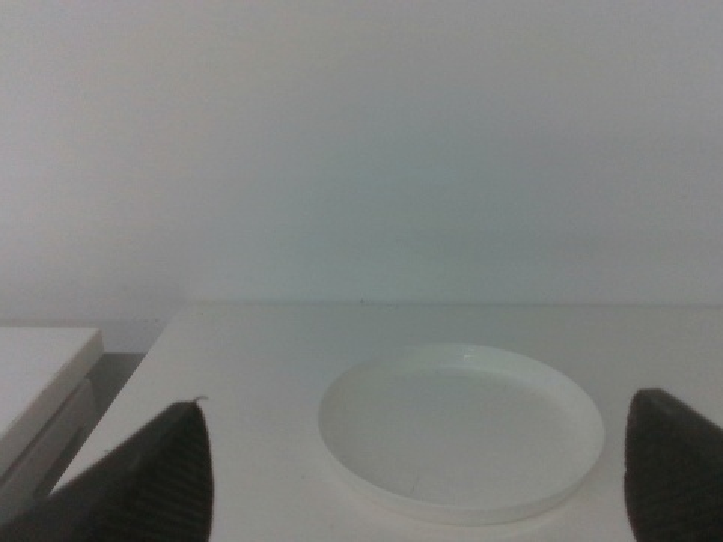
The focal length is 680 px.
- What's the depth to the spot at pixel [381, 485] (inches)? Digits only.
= 16.2
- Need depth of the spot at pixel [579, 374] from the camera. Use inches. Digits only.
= 21.0
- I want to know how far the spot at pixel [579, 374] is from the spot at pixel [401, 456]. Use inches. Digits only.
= 7.1
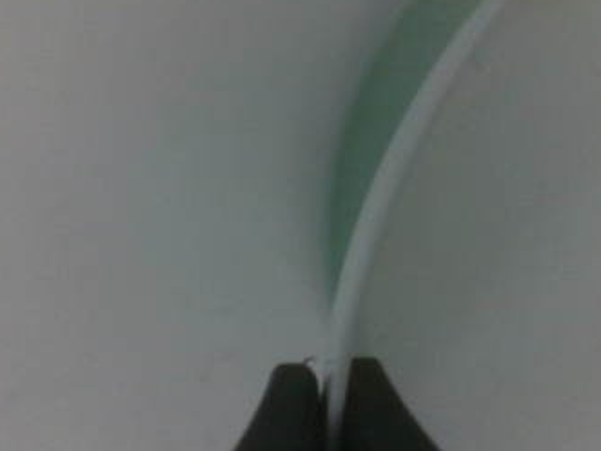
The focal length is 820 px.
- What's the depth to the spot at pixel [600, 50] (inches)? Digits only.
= 5.4
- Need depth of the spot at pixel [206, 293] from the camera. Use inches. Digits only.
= 9.4
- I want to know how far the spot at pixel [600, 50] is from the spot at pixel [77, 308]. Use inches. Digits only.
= 6.0
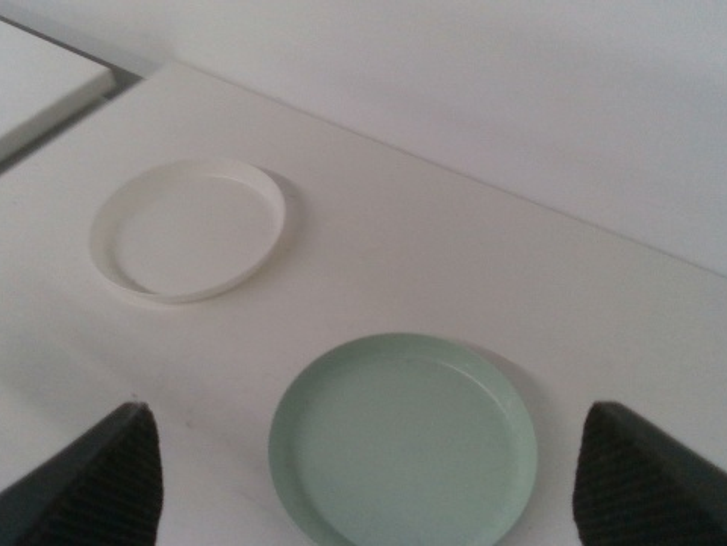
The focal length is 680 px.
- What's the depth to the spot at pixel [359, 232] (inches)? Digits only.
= 25.3
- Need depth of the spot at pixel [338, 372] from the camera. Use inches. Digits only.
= 21.1
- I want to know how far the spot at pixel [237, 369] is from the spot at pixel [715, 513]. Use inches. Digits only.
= 19.2
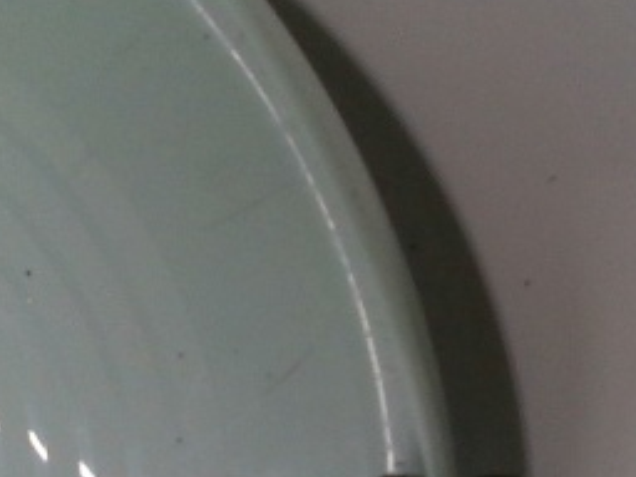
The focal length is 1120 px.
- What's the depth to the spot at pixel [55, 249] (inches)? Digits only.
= 6.9
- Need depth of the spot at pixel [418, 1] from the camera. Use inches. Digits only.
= 6.4
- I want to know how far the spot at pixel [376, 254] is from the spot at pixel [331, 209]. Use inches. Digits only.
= 0.4
